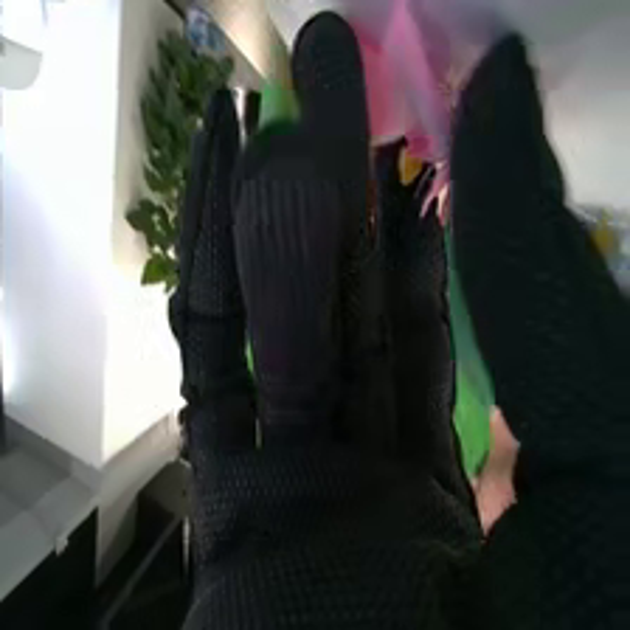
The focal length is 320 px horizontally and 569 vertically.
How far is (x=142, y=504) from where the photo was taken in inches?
101.85

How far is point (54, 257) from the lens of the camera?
5.609 feet

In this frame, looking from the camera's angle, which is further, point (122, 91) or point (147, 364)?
point (147, 364)

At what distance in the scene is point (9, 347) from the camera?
192.5 centimetres

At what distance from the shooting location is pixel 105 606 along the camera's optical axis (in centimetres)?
220.4

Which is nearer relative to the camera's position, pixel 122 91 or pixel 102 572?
pixel 122 91

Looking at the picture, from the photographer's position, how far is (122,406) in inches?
83.15

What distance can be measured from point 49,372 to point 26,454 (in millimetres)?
668

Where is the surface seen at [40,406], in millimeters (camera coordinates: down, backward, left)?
(342, -2037, 1798)

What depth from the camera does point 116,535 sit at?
7.925 feet

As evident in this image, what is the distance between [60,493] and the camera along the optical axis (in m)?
2.174

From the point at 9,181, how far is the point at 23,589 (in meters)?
1.337

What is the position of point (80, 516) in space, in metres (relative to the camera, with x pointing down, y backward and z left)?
(0.775, -2.128, 1.613)

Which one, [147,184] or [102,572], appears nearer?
[147,184]

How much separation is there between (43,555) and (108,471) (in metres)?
0.419

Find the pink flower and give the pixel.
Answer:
(397, 71)

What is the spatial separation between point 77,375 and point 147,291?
1.612ft

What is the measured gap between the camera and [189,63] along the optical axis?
174.5 centimetres
